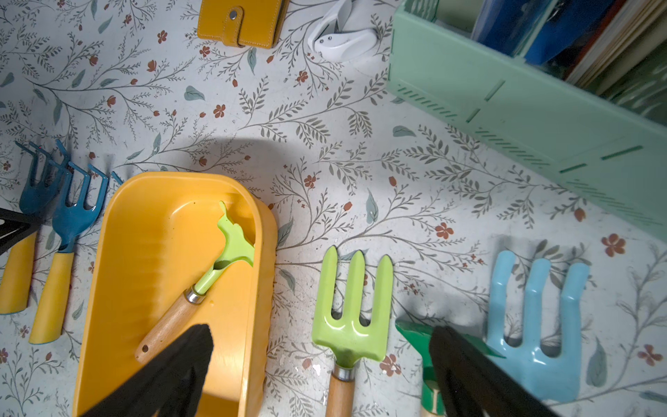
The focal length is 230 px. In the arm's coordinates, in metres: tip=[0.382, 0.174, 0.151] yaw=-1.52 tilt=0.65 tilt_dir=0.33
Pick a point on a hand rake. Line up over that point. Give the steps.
Hand rake: at (231, 248)
Where the gripper would land: (354, 283)
Gap right in the image ≈ -0.133 m
Gap up in the image ≈ 0.030 m
Image right, in the arm's axes = (cos(yaw), sin(yaw)) = (cos(-1.52), sin(-1.52)) = (0.051, -0.999)
Image up, in the arm's axes = (-sin(yaw), cos(yaw)) = (0.999, 0.051)
Move = gap right * image right + gap up * image up = -0.133 * (0.051, -0.999) + 0.030 * (0.999, 0.051) = (0.023, 0.134) m
Target = tip + move = (0.382, 0.174) + (0.023, 0.134) = (0.405, 0.308) m
Distance to move = sqrt(0.023^2 + 0.134^2) = 0.136 m
Lined up before moving (within 0.02 m)? 0.136 >= 0.02, so no
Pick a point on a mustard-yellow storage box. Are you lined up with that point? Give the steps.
Mustard-yellow storage box: at (130, 231)
Where the gripper would land: (354, 283)
Gap right in the image ≈ -0.226 m
Gap up in the image ≈ 0.046 m
Image right, in the arm's axes = (cos(yaw), sin(yaw)) = (cos(-1.52), sin(-1.52)) = (0.051, -0.999)
Image up, in the arm's axes = (-sin(yaw), cos(yaw)) = (0.999, 0.051)
Move = gap right * image right + gap up * image up = -0.226 * (0.051, -0.999) + 0.046 * (0.999, 0.051) = (0.034, 0.228) m
Target = tip + move = (0.382, 0.174) + (0.034, 0.228) = (0.416, 0.402) m
Distance to move = sqrt(0.034^2 + 0.228^2) = 0.231 m
Lined up (within 0.02 m)? 0.231 >= 0.02, so no
